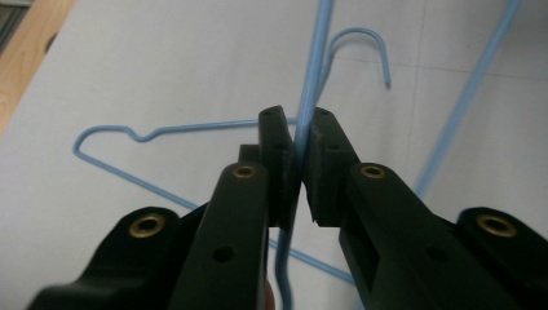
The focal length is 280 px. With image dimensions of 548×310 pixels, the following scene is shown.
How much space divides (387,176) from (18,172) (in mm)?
343

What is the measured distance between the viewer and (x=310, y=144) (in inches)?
3.86

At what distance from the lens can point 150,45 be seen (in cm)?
29.5

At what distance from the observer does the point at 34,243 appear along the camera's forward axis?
0.245m

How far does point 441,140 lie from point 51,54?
0.409 meters

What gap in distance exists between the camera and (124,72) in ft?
0.951

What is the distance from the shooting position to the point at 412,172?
0.211 metres

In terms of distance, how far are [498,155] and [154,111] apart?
11.39 inches

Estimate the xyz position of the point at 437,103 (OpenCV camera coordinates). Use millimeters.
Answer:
(131, -41, 223)

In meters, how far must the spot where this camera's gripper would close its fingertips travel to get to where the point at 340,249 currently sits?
0.127

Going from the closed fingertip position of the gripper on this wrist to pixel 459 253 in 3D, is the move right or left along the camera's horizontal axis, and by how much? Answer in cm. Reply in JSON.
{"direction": "right", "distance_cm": 3.0}

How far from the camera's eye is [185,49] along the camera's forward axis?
0.936 feet

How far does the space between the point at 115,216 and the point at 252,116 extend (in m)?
0.146

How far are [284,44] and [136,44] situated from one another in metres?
0.162

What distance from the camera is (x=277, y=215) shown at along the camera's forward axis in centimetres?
9.1

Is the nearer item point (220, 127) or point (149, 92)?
point (220, 127)

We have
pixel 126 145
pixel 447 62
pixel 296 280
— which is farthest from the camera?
pixel 126 145

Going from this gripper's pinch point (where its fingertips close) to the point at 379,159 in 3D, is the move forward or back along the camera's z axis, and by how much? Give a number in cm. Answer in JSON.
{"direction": "forward", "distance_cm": 11.0}

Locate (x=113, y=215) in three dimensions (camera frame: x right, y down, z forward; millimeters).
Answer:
(-139, 52, 241)

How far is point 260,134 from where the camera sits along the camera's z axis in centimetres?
9.8

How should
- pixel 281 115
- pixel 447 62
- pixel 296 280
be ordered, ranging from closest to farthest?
pixel 281 115, pixel 296 280, pixel 447 62

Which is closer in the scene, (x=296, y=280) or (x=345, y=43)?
(x=296, y=280)

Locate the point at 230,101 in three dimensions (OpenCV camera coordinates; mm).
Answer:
(-40, -49, 257)

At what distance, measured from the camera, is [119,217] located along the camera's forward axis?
0.786 ft

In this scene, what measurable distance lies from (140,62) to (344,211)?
284 mm

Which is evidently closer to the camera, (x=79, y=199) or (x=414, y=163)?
(x=414, y=163)

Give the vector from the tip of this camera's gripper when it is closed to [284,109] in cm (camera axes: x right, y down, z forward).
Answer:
(0.5, -3.5, 13.7)
